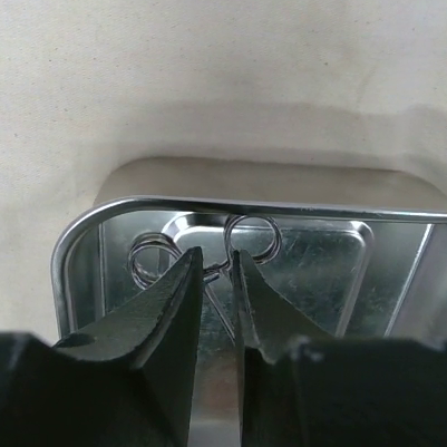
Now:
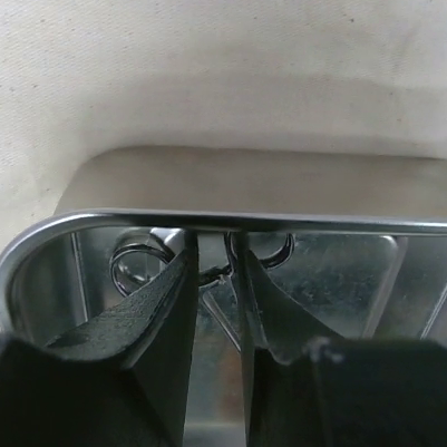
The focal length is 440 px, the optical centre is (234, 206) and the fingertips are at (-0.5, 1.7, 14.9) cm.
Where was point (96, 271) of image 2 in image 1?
[117, 264]
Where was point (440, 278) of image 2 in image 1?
[402, 271]
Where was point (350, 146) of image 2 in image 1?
[326, 159]
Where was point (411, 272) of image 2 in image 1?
[378, 266]
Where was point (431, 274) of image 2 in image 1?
[395, 268]
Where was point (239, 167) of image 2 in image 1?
[241, 173]
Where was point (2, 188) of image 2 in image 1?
[48, 189]
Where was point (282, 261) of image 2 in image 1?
[271, 257]
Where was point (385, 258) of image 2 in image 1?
[356, 253]
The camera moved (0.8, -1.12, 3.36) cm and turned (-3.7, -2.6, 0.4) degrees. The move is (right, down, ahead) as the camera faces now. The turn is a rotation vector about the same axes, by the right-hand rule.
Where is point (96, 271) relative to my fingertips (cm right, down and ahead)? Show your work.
In image 1: (117, 264)
Lens distortion: small
With the camera's turn undone = (117, 264) rotated by (3.7, 2.6, -0.4) degrees = (139, 236)
Shift in x = 139 − 96 = 43 px
Pixels from centre = 139 − 234 = -95 px
Depth = (focal length × move right − pixels from centre × move ahead) ÷ shift = (440 × 0.8 − (-95) × 3.36) ÷ 43 = (352 − (-319.2)) ÷ 43 = 671.2 ÷ 43 = 15.6 cm
Right of the camera = (x − centre x) × depth ÷ focal length = (96 − 234) × 15.6 ÷ 440 = -4.9 cm
Down from the camera = (y − centre y) × depth ÷ focal length = (271 − 206) × 15.6 ÷ 440 = 2.3 cm
From the fingertips = (right, down, depth) − fingertips = (-4.9, 2.3, 15.6) − (-0.5, 1.7, 14.9) = (-4.4, 0.6, 0.7) cm
If I closed now, would that point be between the fingertips? maybe
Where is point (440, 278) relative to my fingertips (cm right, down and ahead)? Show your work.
In image 1: (402, 271)
Lens distortion: small
With the camera's turn undone = (402, 271) rotated by (3.7, 2.6, -0.4) degrees = (424, 242)
Shift in y = 242 − 278 = -36 px
Pixels from centre = 242 − 206 = 36 px
Depth = (focal length × move down − pixels from centre × move ahead) ÷ shift = (440 × (-1.12) − 36 × 3.36) ÷ (-36) = (-492.8 − 120.96) ÷ (-36) = -613.76 ÷ (-36) = 17.0 cm
Right of the camera = (x − centre x) × depth ÷ focal length = (440 − 234) × 17.0 ÷ 440 = 8.0 cm
Down from the camera = (y − centre y) × depth ÷ focal length = (278 − 206) × 17.0 ÷ 440 = 2.8 cm
From the fingertips = (right, down, depth) − fingertips = (8.0, 2.8, 17.0) − (-0.5, 1.7, 14.9) = (8.5, 1.1, 2.1) cm
If I closed now, would that point be between the fingertips? no
